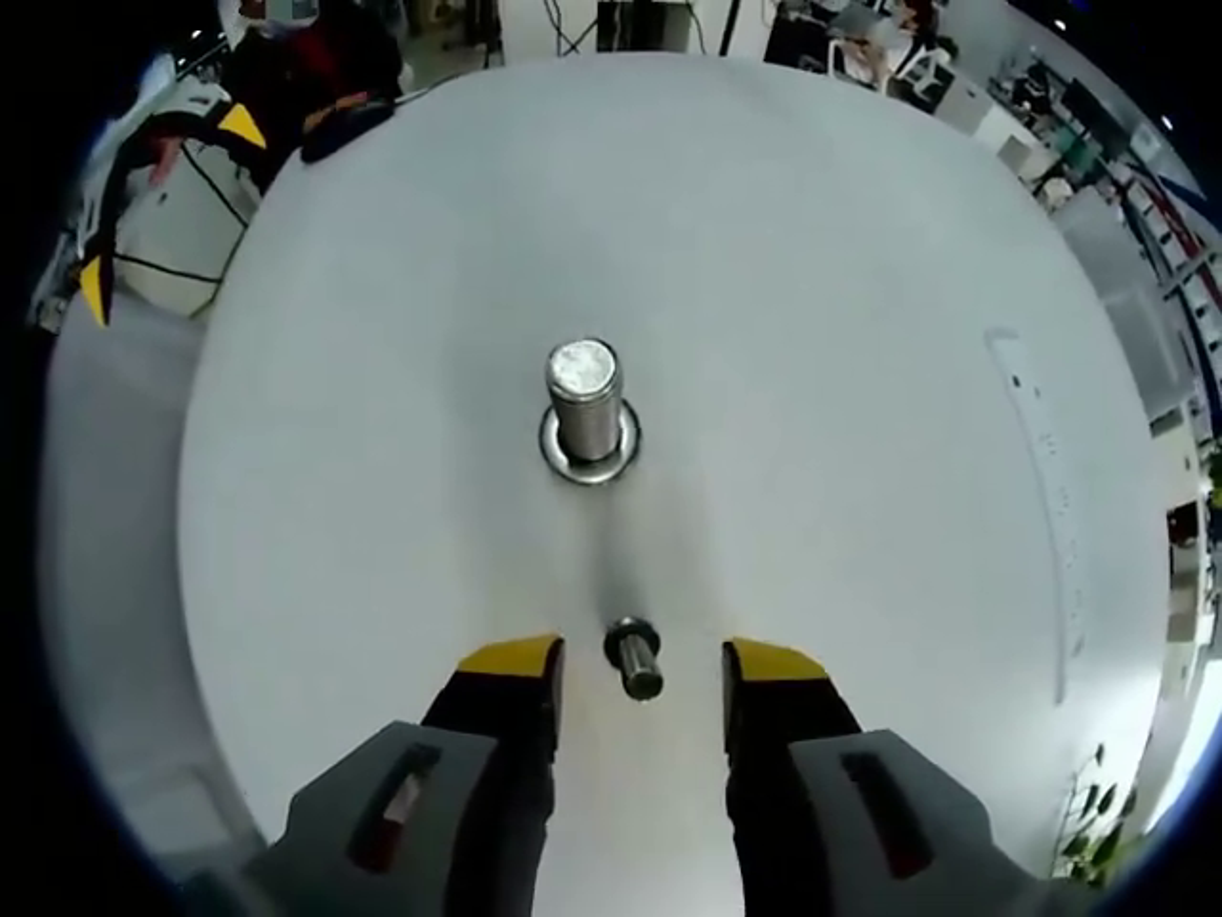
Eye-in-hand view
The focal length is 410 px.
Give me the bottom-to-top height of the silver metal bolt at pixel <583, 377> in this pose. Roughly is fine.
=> It stands 7 cm high.
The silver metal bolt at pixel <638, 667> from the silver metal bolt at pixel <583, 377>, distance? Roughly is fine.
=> My estimate is 9 cm.
